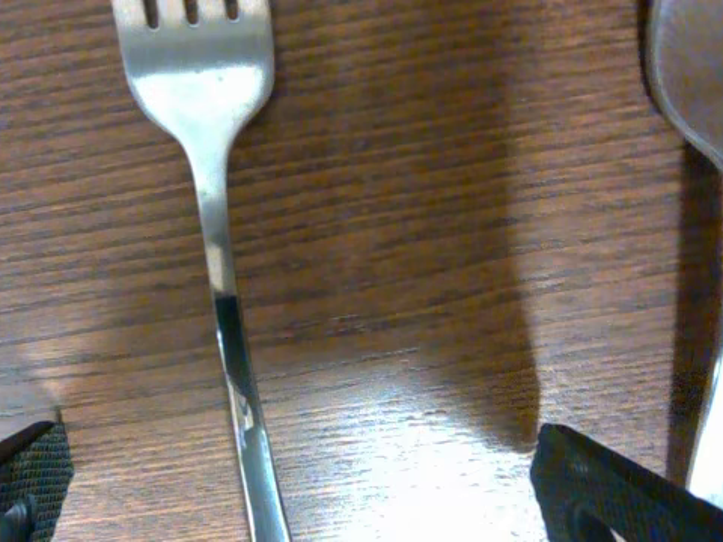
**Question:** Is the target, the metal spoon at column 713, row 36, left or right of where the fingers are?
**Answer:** right

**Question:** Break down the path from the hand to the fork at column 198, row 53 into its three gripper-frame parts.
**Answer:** 0.016 m to the left; 0.070 m up; 0.015 m forward

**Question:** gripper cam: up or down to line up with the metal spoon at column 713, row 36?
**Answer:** up

